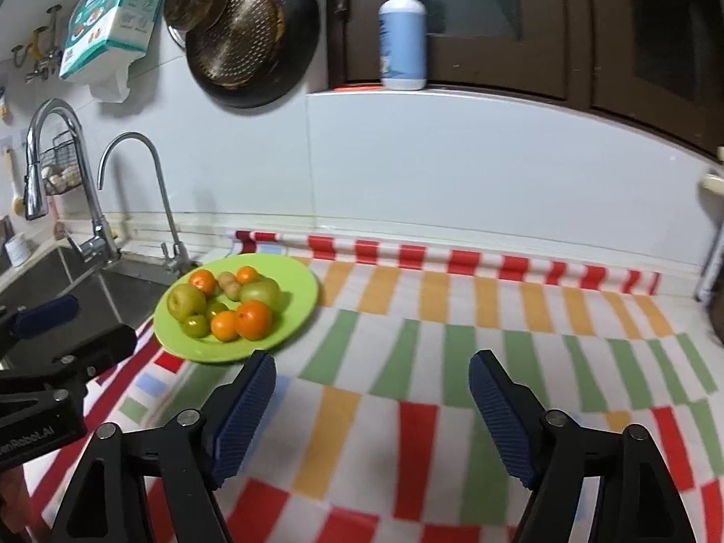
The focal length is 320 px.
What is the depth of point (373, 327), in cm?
35.7
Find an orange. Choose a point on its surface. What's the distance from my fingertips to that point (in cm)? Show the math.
Where the fingertips would meet: pixel (374, 353), depth ~ 12.9 cm
Orange: pixel (252, 315), depth ~ 30.4 cm
Ahead = object depth - fingertip depth = 30.4 - 12.9 = 17.5 cm
Right of the fingertips ~ -12.3 cm
Down from the fingertips ~ 1.3 cm
Straight-line distance = sqrt(ahead**2 + right**2 + down**2) = sqrt(17.5**2 + (-12.3)**2 + 1.3**2) = 21.4 cm
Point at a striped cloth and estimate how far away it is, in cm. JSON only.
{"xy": [374, 472], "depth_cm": 20.8}
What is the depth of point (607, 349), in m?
0.299
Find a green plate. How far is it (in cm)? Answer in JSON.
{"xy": [297, 283], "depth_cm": 40.8}
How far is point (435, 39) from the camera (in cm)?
36.8
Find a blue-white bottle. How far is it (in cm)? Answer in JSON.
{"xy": [403, 24], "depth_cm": 31.6}
